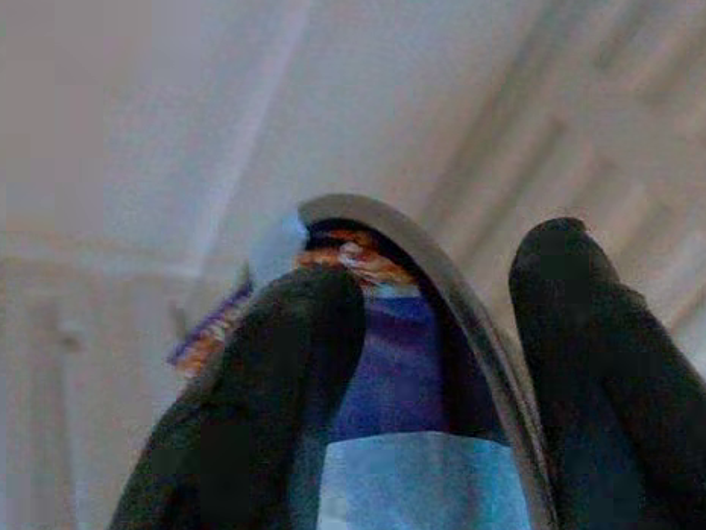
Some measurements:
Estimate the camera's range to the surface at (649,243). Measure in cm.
25.4 cm

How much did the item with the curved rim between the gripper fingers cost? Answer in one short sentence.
The photo doesn't show what it cost, so I can't tell.

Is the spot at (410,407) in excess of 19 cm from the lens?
no

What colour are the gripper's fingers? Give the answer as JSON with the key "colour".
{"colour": "black"}

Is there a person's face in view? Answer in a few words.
No, there isn't.

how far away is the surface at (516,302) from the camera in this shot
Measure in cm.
8.8 cm

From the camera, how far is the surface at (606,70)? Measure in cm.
27.5 cm

